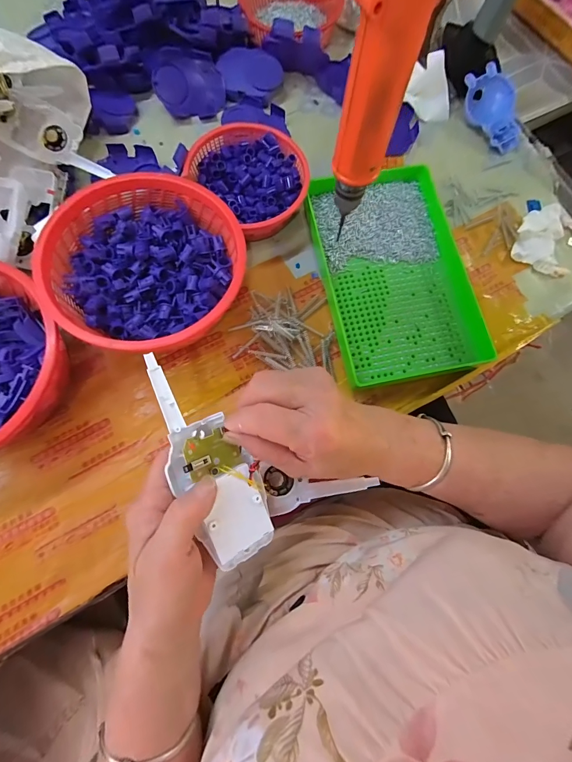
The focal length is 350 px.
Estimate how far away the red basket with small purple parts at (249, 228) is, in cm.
39.7
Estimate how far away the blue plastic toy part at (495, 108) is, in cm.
44.5
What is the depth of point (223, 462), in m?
0.24
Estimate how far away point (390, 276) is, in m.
0.37
